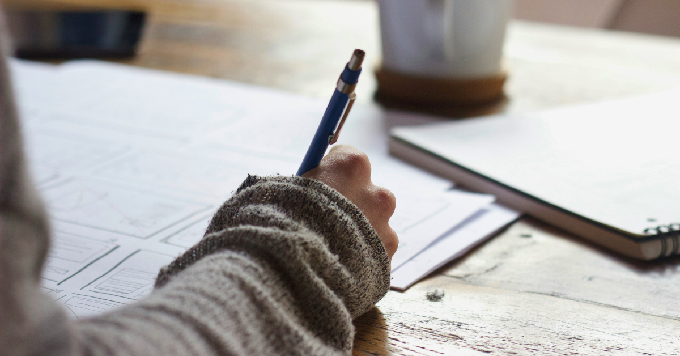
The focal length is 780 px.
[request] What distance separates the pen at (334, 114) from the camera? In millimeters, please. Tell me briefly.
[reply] The distance between the lens and the pen at (334, 114) is 475mm.
